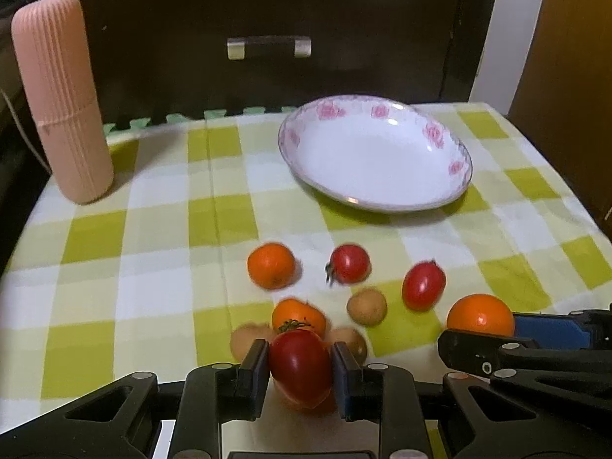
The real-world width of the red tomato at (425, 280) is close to 3.5cm.
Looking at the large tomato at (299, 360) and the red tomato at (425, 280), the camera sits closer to the large tomato.
